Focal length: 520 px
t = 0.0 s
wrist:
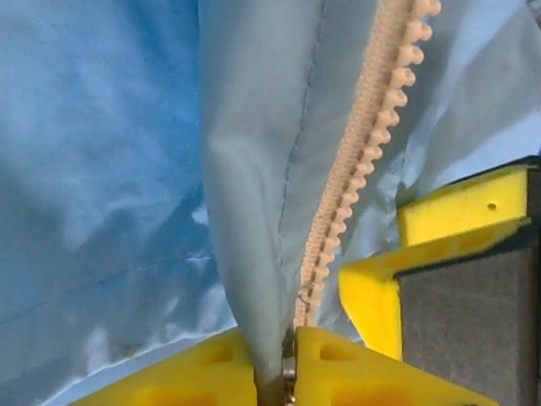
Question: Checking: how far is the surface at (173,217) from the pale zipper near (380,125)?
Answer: 5.5 centimetres

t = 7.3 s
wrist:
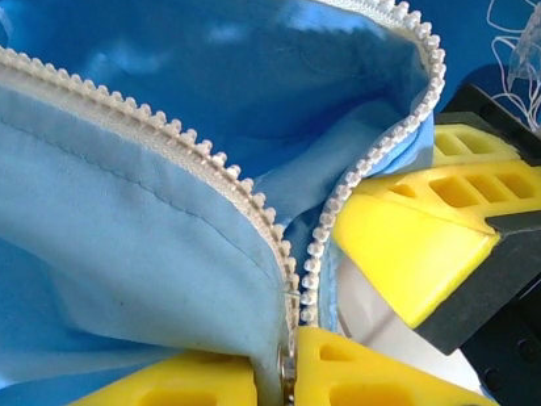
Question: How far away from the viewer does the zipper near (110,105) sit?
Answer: 8.3 centimetres

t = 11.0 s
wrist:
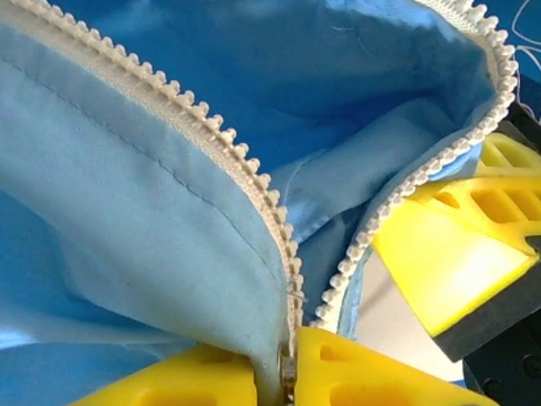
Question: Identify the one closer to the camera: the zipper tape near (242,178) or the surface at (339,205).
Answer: the zipper tape near (242,178)

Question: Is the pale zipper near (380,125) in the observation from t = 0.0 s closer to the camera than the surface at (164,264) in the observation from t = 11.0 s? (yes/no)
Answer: no

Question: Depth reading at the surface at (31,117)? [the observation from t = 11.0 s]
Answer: 8.1 centimetres

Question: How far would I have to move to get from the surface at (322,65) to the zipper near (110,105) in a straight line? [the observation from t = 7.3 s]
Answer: 5.9 centimetres

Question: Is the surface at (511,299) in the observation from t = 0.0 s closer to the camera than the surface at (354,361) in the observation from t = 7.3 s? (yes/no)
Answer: no

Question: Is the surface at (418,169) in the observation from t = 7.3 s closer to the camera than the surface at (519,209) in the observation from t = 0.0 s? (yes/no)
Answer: yes

